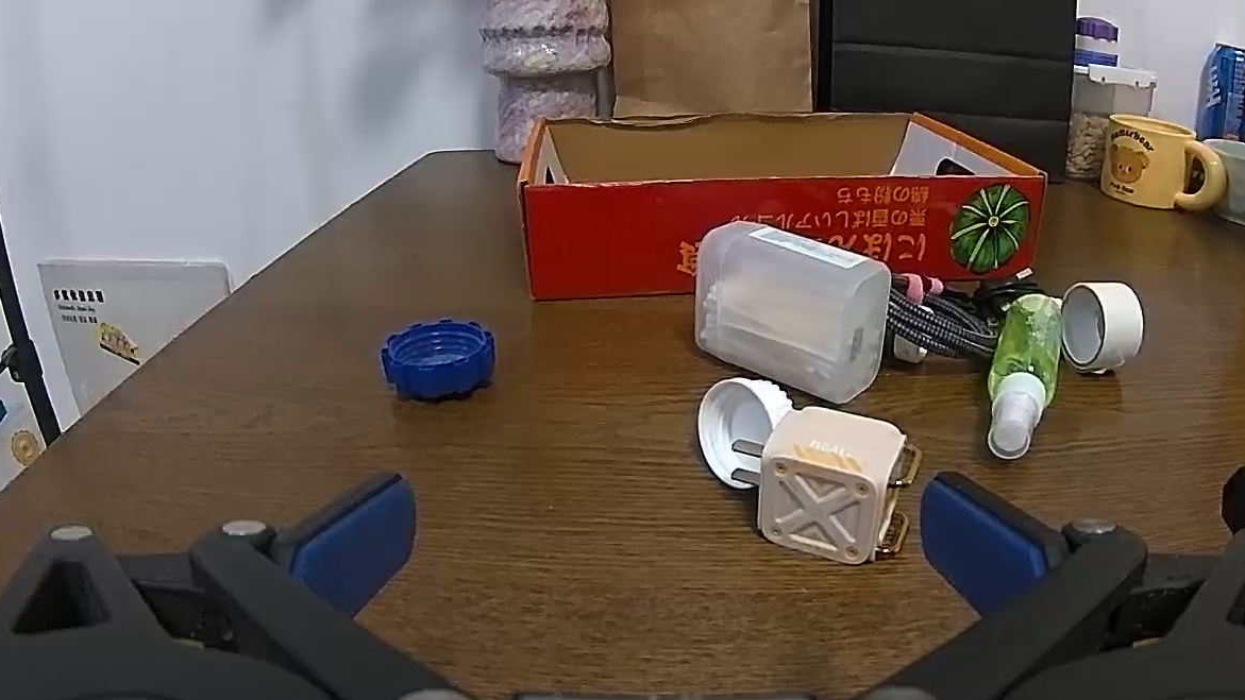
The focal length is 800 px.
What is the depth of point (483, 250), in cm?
56.3
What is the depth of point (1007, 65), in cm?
73.0
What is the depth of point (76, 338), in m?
1.068
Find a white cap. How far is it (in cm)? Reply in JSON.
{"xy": [726, 422], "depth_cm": 30.7}
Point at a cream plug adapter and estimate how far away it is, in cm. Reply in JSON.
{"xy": [828, 484], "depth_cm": 24.8}
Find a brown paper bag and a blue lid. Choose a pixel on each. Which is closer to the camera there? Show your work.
Brown paper bag: at (710, 10), depth ≈ 78.5 cm
Blue lid: at (437, 360), depth ≈ 35.4 cm
Depths: 35.4 < 78.5
Closer to the camera: blue lid
